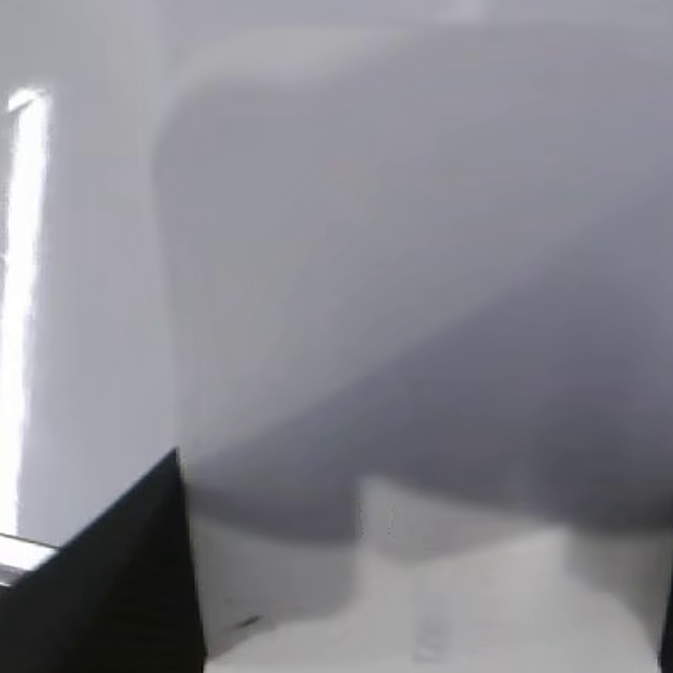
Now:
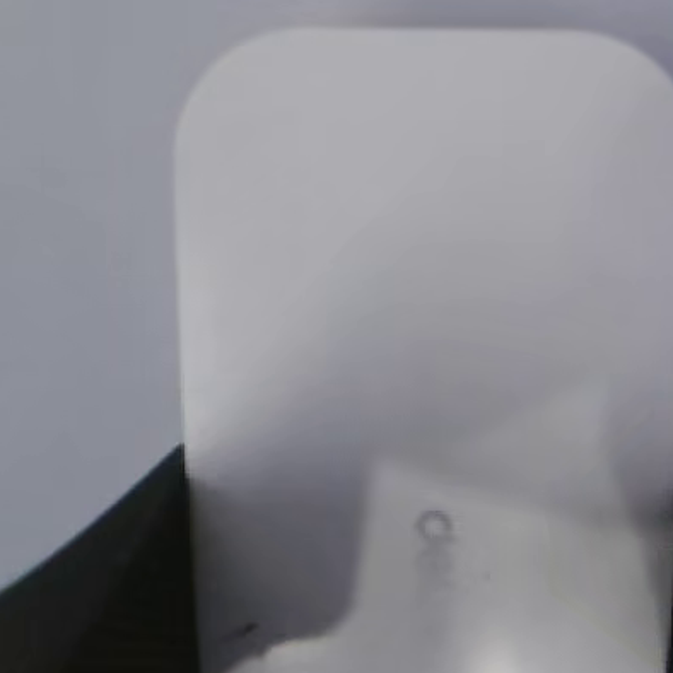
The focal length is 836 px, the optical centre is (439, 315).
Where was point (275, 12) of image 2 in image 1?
out of view
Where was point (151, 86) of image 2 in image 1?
out of view
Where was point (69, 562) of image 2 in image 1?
on the gripper
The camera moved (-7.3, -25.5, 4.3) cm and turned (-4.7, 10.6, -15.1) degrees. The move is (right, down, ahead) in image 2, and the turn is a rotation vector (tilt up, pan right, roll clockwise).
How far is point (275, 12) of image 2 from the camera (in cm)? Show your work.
In image 1: out of view, so can't triangulate
Estimated depth ≈ 12.2 cm
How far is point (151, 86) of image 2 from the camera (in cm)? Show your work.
In image 1: out of view, so can't triangulate
Estimated depth ≈ 12.5 cm
